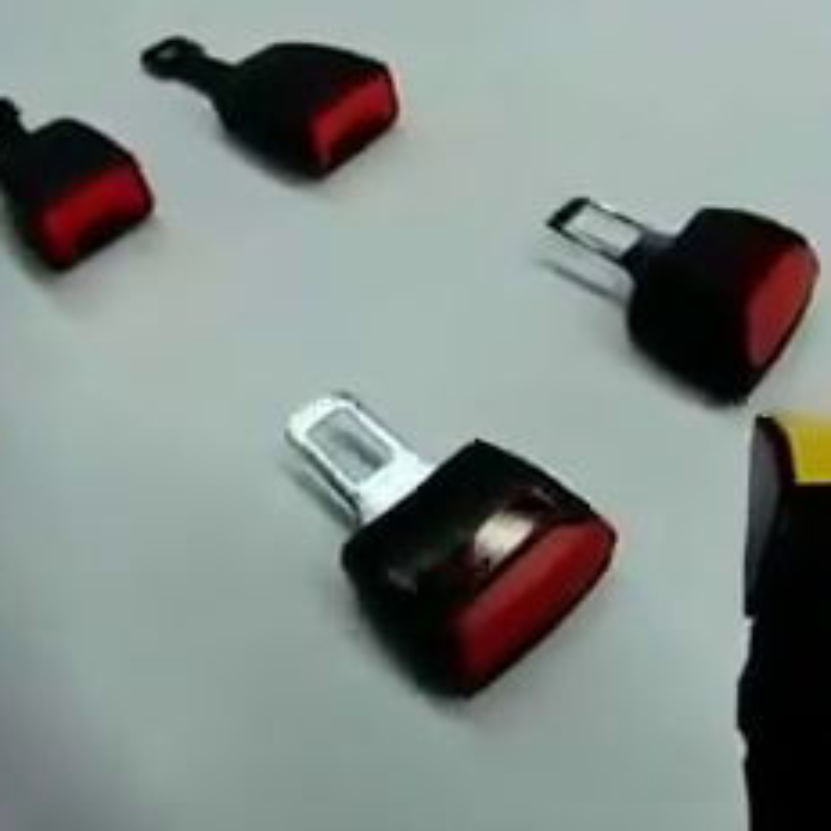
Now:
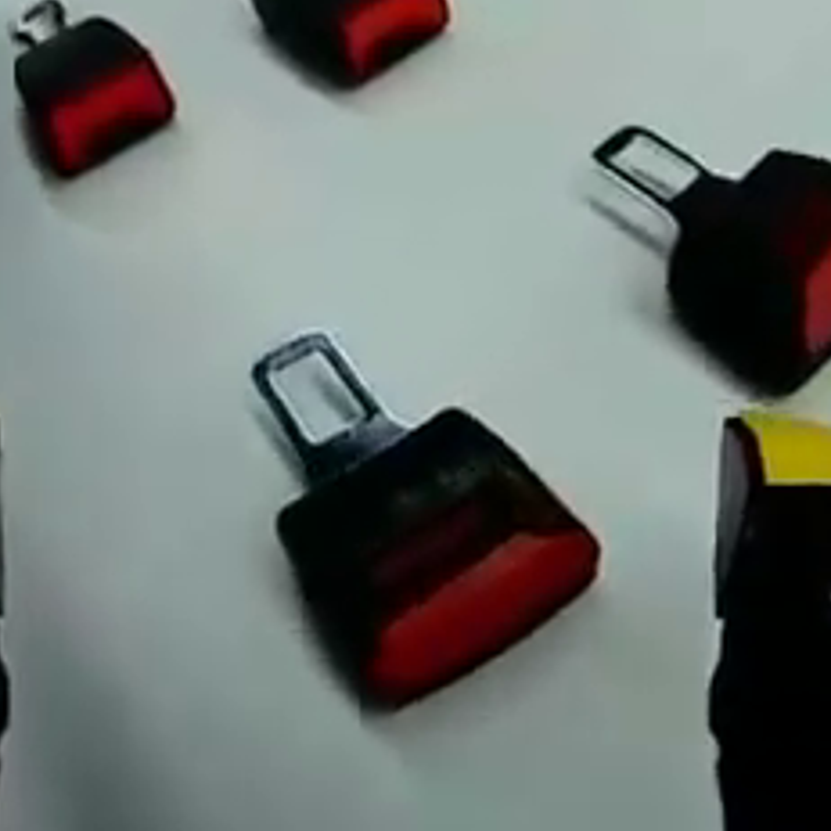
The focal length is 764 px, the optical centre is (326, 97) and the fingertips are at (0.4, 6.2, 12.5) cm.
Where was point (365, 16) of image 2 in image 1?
[328, 113]
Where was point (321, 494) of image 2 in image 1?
[376, 526]
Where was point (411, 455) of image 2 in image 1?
[447, 482]
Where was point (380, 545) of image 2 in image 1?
[434, 559]
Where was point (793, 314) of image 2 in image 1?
[739, 339]
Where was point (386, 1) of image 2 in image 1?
[346, 100]
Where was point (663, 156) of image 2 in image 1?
[608, 221]
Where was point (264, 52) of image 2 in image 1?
[227, 148]
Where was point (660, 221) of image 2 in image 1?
[613, 275]
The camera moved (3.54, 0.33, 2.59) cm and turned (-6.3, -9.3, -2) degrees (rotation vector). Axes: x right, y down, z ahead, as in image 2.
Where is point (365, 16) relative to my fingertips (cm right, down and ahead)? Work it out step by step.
Same point in image 1: (328, 113)
Lens distortion: small
With the camera's turn undone = (328, 113) rotated by (6.3, 9.3, 2) degrees = (454, 31)
Parallax in x = 454 - 365 = 89 px
Pixels from centre = 454 - 326 = 128 px
Depth = (focal length * move right - pixels from centre * move ahead) / parallax = (764 * 3.54 - 128 * 2.59) / 89 = (2704.56 - 331.52) / 89 = 2373.04 / 89 = 26.7 cm
Right of the camera = (x - centre x) * depth / focal length = (365 - 326) * 26.7 / 764 = 1.4 cm
Down from the camera = (y - centre y) * depth / focal length = (16 - 97) * 26.7 / 764 = -2.8 cm
From the fingertips = (right, down, depth) - fingertips = (1.4, -2.8, 26.7) - (0.4, 6.2, 12.5) = (1.0, -9.0, 14.2) cm
Between the fingers? no
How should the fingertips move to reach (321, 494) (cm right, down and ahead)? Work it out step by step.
Same point in image 1: (376, 526)
Lens distortion: large, but it has little effect on this depth
With the camera's turn undone = (376, 526) rotated by (6.3, 9.3, 2) degrees = (484, 433)
Parallax in x = 484 - 321 = 163 px
Pixels from centre = 484 - 326 = 158 px
Depth = (focal length * move right - pixels from centre * move ahead) / parallax = (764 * 3.54 - 158 * 2.59) / 163 = (2704.56 - 409.22) / 163 = 2295.34 / 163 = 14.1 cm
Right of the camera ≈ -0.1 cm
Down from the camera ≈ 8.2 cm
From the fingertips = (right, down, depth) - fingertips = (-0.1, 8.2, 14.1) - (0.4, 6.2, 12.5) = (-0.5, 2.0, 1.6) cm
Between the fingers? no
